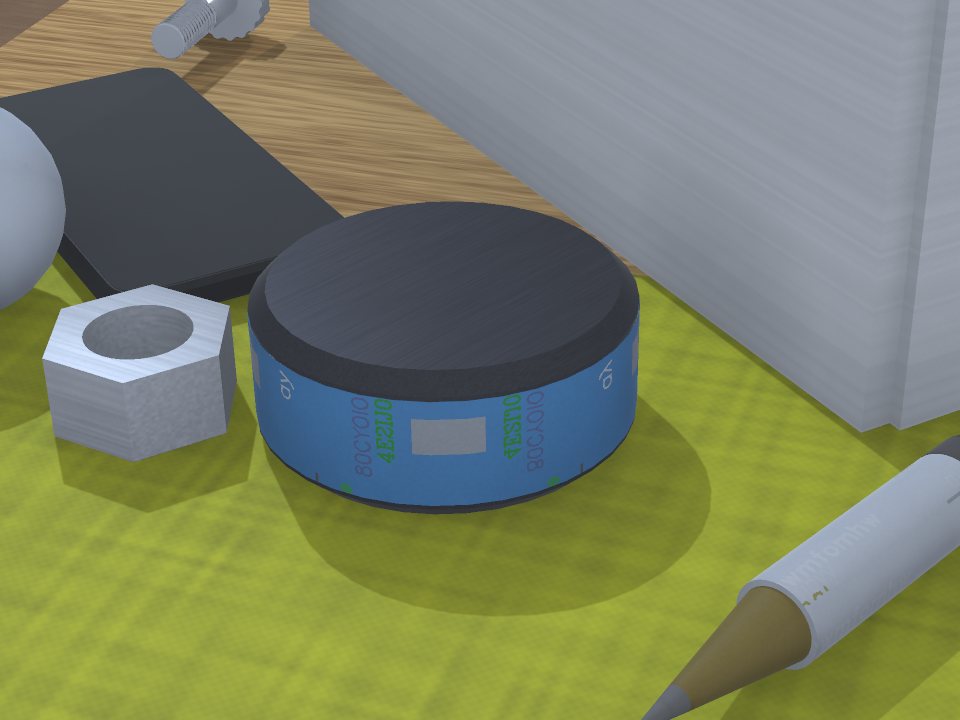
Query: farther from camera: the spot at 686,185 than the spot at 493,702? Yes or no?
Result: yes
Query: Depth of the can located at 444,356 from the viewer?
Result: around 14.9 inches
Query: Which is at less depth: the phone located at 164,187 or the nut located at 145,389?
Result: the nut
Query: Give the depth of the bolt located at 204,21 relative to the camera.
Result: around 23.4 inches
